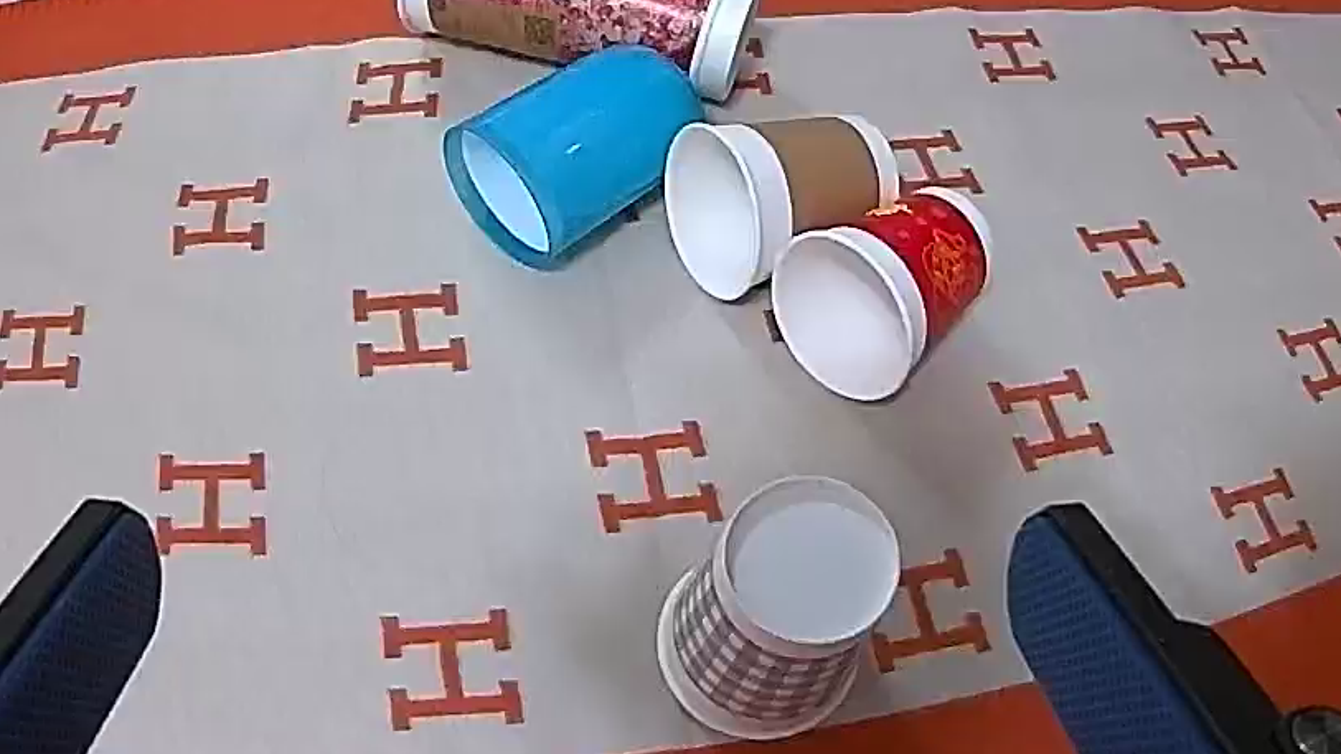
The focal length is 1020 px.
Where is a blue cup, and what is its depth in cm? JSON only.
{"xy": [571, 162], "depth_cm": 42.3}
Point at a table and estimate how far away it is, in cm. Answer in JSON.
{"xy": [84, 297], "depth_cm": 44.2}
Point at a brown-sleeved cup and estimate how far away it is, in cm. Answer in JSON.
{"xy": [785, 198], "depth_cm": 40.2}
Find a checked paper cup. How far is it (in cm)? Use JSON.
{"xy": [781, 606], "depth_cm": 27.1}
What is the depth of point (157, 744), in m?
0.313
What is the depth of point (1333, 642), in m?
0.319
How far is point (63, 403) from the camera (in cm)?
40.4
